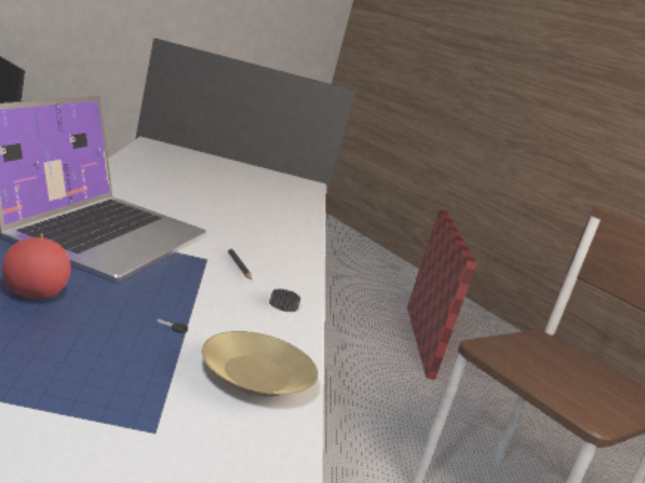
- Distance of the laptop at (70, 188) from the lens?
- 120.7 centimeters
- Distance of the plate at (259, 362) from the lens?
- 90.3 centimeters
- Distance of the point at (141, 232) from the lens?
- 119.6 centimeters
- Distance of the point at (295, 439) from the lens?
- 77.4 centimeters
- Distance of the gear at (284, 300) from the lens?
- 107.4 centimeters
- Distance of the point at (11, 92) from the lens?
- 212.6 centimeters
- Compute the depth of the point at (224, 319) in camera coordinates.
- 99.9 centimeters
